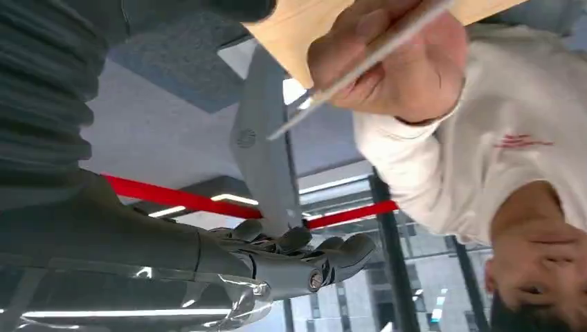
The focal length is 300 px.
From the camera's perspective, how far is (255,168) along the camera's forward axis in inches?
49.43

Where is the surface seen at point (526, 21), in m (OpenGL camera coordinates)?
(0.531, 0.337, -0.678)

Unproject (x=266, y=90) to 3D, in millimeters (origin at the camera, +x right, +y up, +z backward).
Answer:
(-126, 350, -1352)

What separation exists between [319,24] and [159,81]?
1.468 m

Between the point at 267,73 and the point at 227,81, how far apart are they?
17.17 inches

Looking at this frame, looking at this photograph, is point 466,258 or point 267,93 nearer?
point 267,93

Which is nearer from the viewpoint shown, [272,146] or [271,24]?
[271,24]

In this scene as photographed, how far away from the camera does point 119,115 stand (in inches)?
74.66

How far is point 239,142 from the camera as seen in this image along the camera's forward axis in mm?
1311

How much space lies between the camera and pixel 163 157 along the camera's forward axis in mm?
2591

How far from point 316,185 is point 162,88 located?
230.2cm

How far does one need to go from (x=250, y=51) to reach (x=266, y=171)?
2.056 feet

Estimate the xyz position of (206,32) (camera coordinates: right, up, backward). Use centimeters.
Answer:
(-39.9, 62.2, -135.8)

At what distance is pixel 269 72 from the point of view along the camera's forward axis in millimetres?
1410

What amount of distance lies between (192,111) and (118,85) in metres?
0.456

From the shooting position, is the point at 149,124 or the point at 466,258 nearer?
the point at 149,124

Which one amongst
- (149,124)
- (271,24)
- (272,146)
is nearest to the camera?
(271,24)

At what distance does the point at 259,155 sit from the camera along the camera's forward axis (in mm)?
1266

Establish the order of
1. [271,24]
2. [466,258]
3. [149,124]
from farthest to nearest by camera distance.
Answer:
[466,258], [149,124], [271,24]

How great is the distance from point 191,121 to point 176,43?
29.95 inches

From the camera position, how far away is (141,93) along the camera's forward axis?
67.59 inches

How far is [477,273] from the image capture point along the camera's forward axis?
2.919 metres

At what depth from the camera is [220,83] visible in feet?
5.675
